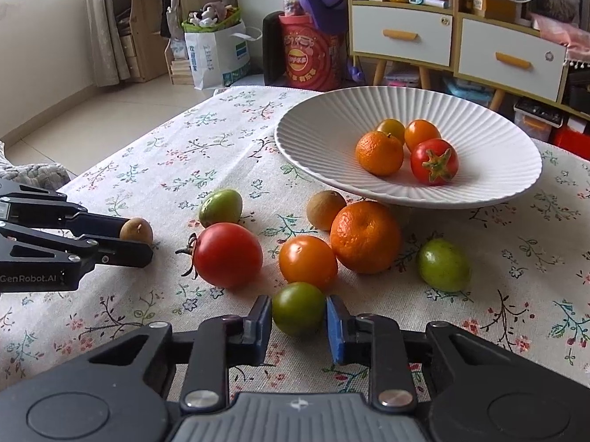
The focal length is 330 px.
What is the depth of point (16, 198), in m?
0.16
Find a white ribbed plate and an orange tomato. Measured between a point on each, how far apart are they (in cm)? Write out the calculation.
White ribbed plate: pixel (319, 135), depth ~ 25.9 cm
Orange tomato: pixel (306, 258), depth ~ 16.8 cm
Difference across the image ~ 9.1 cm
Depth difference = 25.9 - 16.8 = 9.1 cm
Straight-line distance = sqrt(difference across the image**2 + depth difference**2) = sqrt(9.1**2 + 9.1**2) = 12.9 cm
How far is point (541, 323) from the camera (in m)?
0.14
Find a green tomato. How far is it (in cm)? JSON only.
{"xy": [441, 262], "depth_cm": 15.9}
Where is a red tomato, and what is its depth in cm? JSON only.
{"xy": [434, 158], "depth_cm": 20.6}
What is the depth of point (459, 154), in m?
0.25
